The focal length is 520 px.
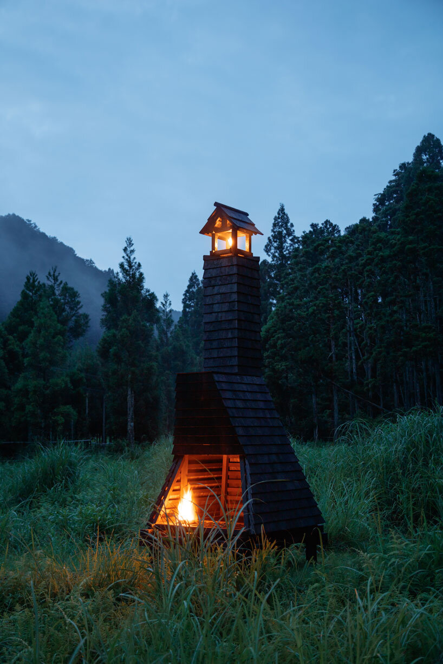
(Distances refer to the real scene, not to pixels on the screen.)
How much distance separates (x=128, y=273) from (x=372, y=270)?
42.5ft

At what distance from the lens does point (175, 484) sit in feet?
21.4

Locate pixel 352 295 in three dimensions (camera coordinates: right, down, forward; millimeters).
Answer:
(6764, -1905, 26953)

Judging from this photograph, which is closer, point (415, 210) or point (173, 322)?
point (415, 210)

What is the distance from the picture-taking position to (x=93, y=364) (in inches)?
1346

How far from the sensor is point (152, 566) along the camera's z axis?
420 cm

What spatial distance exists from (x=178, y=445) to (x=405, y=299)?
1967 cm

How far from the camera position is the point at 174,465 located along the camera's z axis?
20.8 ft

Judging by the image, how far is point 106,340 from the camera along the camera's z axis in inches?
1088

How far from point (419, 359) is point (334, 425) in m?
4.41

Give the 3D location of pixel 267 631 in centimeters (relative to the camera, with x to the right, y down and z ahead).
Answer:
(33, 211, 367)

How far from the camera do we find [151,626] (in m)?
3.25

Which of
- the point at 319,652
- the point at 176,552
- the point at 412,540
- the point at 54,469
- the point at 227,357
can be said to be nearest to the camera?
the point at 319,652

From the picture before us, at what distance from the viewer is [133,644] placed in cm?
296

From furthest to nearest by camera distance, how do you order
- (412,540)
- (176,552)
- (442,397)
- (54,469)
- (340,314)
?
(340,314), (442,397), (54,469), (412,540), (176,552)

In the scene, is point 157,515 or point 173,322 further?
point 173,322

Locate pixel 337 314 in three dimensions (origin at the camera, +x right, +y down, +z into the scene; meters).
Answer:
(5.64, -0.87, 25.28)

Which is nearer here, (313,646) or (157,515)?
(313,646)

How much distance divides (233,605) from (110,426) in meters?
23.0

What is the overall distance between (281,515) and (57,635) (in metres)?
2.95

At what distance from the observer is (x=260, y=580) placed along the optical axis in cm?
465

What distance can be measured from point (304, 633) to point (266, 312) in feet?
95.5

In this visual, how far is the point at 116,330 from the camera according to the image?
97.3ft
